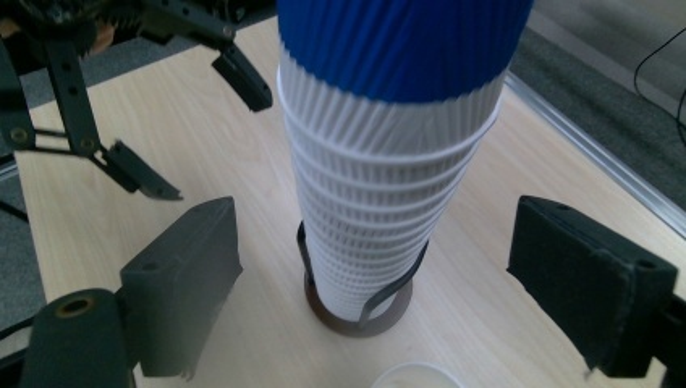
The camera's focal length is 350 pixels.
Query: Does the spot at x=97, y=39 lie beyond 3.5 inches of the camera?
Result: yes
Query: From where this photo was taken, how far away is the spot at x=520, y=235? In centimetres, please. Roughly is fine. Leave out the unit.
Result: 9
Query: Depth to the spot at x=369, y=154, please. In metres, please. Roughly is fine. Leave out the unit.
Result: 0.11
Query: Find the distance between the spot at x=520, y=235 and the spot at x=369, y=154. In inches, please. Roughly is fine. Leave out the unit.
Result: 2
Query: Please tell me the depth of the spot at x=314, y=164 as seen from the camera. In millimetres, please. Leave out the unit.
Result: 124
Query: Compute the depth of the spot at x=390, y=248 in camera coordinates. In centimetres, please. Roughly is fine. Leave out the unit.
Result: 16
